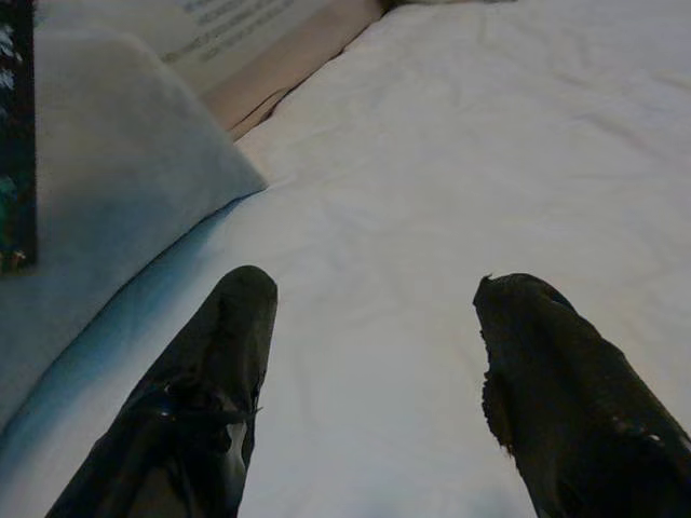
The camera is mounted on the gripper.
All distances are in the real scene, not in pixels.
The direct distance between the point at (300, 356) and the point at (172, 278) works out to 15.3 cm.
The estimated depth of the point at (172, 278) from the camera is 37.6 cm.
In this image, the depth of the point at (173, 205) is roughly 39.5 cm.
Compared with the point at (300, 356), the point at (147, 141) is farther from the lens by 7.2 cm.
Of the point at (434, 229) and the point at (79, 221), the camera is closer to the point at (79, 221).
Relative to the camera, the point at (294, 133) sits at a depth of 55.0 cm.
